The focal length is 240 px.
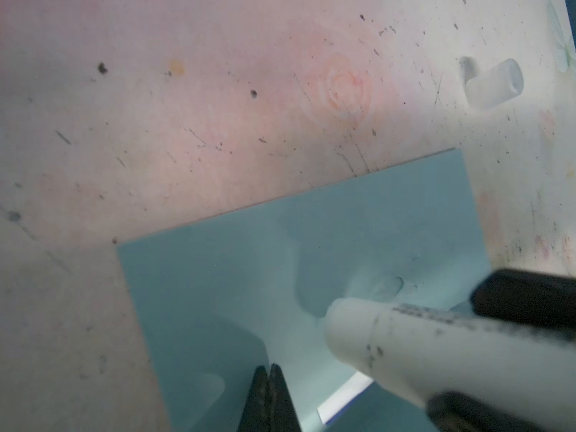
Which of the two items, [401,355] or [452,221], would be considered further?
[452,221]

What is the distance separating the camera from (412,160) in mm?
164

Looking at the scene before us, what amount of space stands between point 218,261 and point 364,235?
0.259 feet

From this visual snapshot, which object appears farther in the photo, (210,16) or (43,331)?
(210,16)

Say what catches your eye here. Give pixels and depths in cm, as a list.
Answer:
- teal envelope [303,243]: 11.3 cm
- letter [343,400]: 11.2 cm
- white glue stick [415,347]: 6.2 cm
- translucent white cap [495,84]: 19.9 cm

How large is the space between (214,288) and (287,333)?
38mm

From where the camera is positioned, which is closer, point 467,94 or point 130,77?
point 130,77

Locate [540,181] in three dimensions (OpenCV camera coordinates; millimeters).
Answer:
(241, -30, 262)

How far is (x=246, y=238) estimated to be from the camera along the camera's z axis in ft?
0.325

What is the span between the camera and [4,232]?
63 millimetres

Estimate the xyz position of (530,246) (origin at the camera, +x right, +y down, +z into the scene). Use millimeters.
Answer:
(211, 26, 233)

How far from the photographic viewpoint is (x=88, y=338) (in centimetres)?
6.8

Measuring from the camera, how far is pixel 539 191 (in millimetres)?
256

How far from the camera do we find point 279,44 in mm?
124

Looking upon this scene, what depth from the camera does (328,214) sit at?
0.123 meters

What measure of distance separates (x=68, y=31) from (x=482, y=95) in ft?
0.837

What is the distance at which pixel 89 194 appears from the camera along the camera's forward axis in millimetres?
75
